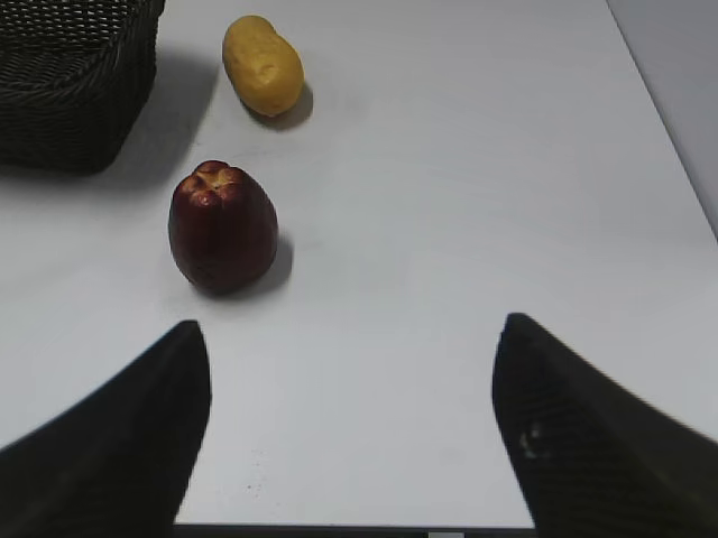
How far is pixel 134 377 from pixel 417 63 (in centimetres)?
48.9

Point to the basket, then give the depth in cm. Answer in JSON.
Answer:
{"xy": [68, 83], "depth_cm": 34.9}

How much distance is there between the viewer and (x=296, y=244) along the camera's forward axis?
407mm

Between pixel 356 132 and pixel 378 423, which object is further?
pixel 356 132

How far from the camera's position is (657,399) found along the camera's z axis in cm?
32.8

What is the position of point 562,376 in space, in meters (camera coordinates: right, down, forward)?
(0.033, 0.021, 0.092)

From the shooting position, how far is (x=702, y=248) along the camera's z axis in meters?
0.391

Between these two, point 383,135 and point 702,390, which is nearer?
point 702,390

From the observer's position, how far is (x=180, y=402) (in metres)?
0.100

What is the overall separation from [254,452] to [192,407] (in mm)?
231

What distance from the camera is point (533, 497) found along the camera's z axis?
104 millimetres

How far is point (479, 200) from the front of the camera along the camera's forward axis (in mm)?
432

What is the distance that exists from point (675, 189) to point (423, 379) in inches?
9.87

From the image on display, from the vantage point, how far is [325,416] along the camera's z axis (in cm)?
33.1

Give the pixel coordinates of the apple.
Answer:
(223,224)

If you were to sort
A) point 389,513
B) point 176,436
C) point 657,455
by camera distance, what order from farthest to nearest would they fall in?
1. point 389,513
2. point 176,436
3. point 657,455

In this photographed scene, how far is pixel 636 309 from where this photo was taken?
0.366 metres

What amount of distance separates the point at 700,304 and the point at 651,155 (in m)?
0.138

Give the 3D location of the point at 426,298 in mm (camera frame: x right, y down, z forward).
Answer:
(45, 34, 377)
